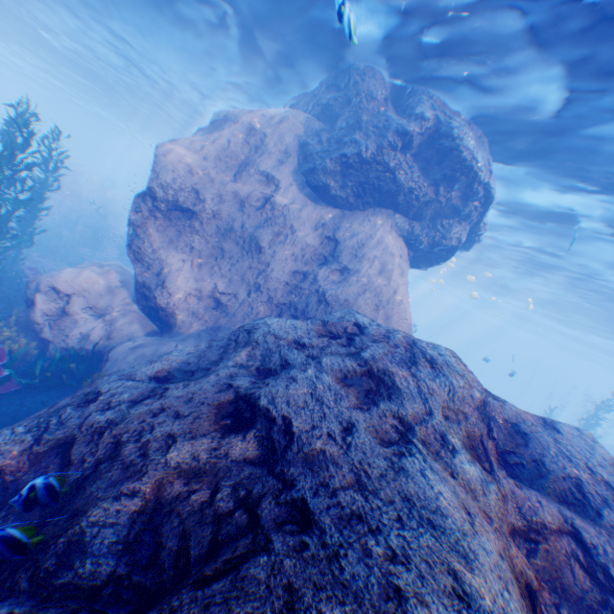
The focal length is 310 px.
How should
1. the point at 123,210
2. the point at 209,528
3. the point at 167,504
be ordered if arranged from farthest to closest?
the point at 123,210
the point at 167,504
the point at 209,528

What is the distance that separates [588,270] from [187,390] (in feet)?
73.2

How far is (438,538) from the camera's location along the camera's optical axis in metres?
2.52

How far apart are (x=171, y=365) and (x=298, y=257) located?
5.29m

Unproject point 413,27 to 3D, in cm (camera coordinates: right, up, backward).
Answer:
(281, 734, -805)

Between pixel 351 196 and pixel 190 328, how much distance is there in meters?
6.55

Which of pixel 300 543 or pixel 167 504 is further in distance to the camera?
pixel 167 504

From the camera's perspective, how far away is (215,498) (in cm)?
303

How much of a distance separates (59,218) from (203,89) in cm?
1396

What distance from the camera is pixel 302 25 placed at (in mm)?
9773

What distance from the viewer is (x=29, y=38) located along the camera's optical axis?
80.3 feet

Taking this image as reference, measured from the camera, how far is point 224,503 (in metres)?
2.97

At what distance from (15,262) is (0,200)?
3.51 metres

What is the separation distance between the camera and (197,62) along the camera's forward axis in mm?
15398

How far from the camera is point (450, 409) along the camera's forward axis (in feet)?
14.1

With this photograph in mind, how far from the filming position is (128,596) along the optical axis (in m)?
2.62

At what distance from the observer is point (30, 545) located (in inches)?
101

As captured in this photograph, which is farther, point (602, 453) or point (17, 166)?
point (17, 166)

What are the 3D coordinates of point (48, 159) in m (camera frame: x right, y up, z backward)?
(-9.35, 5.33, -11.10)

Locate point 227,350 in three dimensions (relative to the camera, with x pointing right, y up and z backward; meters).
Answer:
(-1.52, -0.84, -5.90)

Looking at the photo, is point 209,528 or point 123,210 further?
point 123,210

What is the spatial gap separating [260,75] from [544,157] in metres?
12.0

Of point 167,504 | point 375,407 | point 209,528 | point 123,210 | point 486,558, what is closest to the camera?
point 486,558
